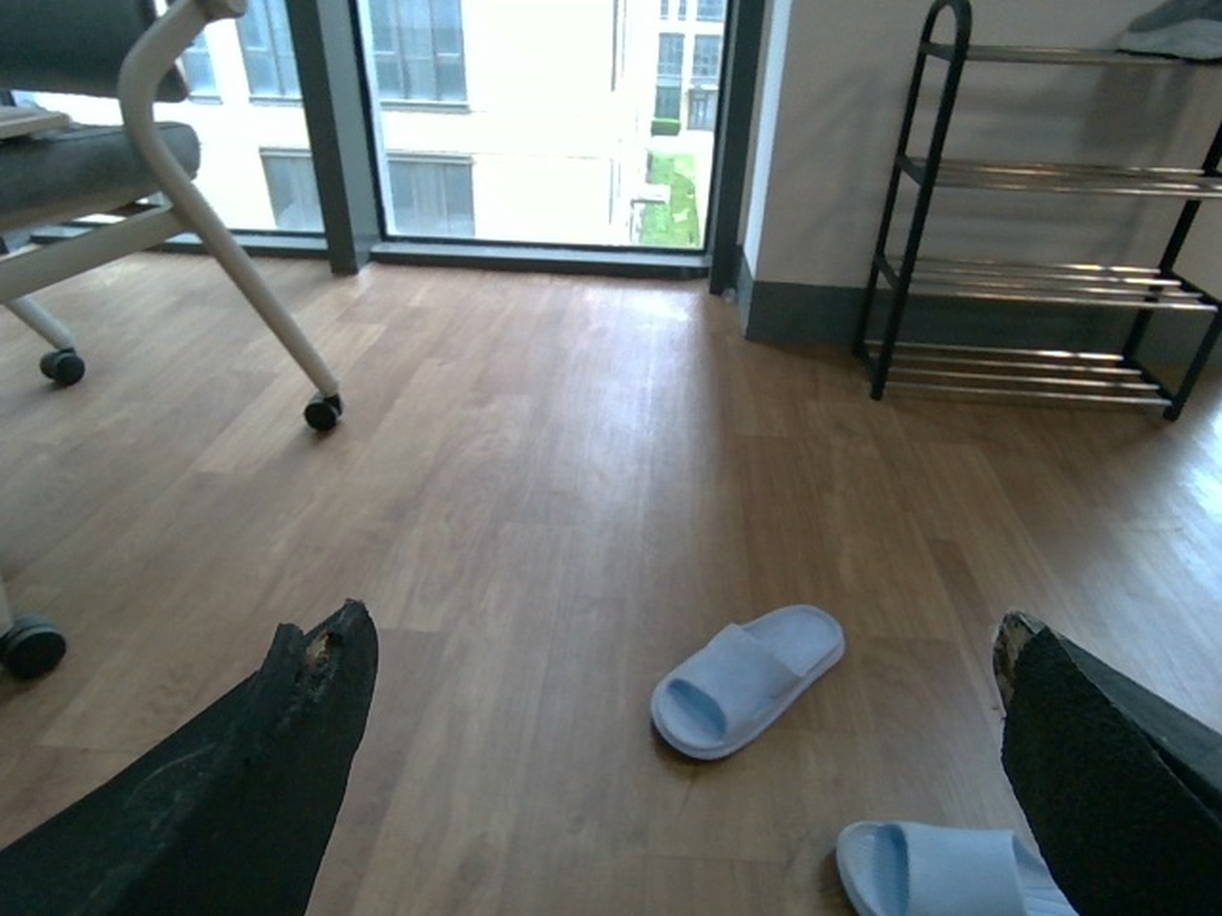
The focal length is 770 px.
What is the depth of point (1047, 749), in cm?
8.6
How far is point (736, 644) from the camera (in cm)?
74.6
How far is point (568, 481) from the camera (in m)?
1.036
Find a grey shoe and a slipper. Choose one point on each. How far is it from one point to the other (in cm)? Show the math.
Grey shoe: at (1165, 33), depth ≈ 108.0 cm
Slipper: at (715, 705), depth ≈ 69.2 cm
Gap in the image plane ≈ 108.9 cm
Depth gap = 108.0 - 69.2 = 38.8 cm
Distance = √(gap in the image plane² + depth gap²) = √(108.9² + 38.8²) = 115.6 cm
